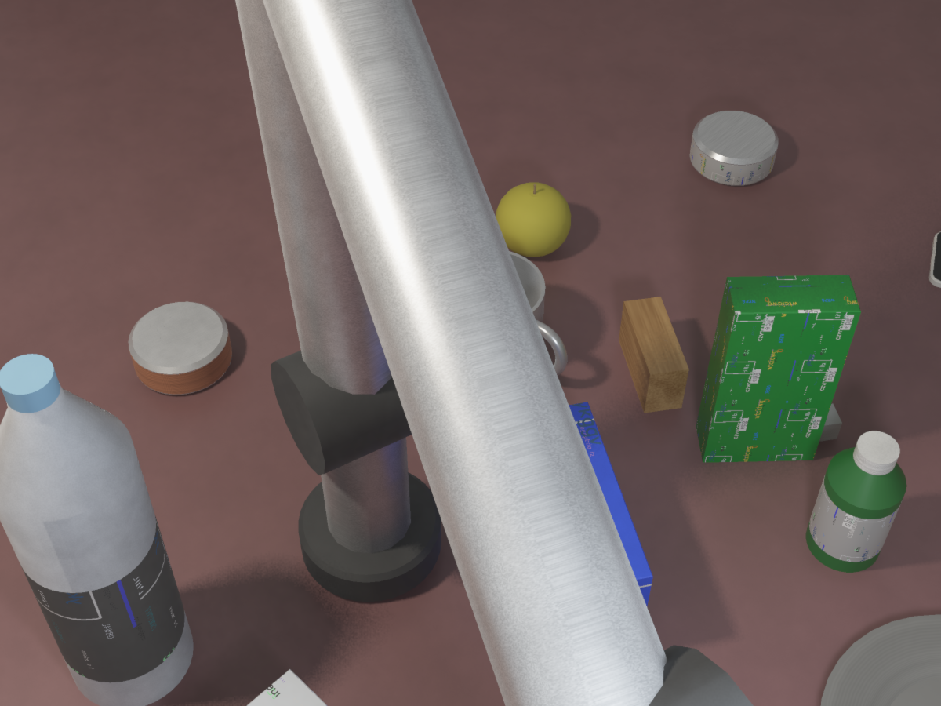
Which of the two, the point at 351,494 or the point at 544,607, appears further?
the point at 351,494

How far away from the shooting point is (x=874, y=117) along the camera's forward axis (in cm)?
137.9

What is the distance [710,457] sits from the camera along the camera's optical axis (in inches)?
41.97

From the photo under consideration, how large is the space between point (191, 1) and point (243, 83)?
0.176 meters

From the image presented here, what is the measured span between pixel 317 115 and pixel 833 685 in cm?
59.5

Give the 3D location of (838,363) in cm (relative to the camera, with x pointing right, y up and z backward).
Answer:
(27.8, -0.8, -98.3)

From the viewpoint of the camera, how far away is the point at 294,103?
0.692 meters

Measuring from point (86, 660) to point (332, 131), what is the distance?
19.25 inches

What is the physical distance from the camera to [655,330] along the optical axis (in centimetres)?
110.3

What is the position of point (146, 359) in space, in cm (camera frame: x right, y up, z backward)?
(-27.4, -0.6, -109.9)

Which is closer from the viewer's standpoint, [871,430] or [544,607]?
[544,607]

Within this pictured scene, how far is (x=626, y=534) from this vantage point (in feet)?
2.992

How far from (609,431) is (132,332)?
416 millimetres

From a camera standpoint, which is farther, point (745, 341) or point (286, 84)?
point (745, 341)

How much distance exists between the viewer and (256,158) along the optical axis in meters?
1.331

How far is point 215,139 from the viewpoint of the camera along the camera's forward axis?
1.352 metres

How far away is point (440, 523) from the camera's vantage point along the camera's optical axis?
0.993 metres
